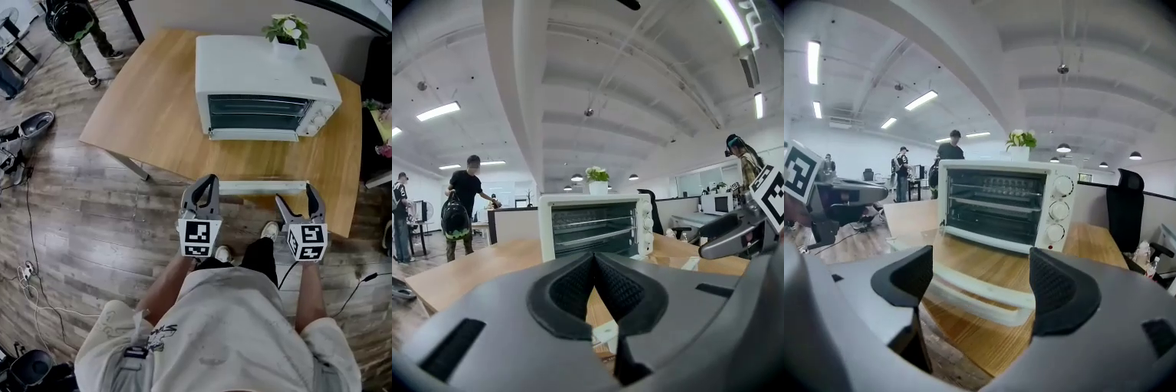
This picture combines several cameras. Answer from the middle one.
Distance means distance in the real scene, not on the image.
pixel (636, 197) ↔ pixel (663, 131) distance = 4.9 m
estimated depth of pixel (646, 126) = 3.5 m
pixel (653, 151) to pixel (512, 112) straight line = 6.0 m
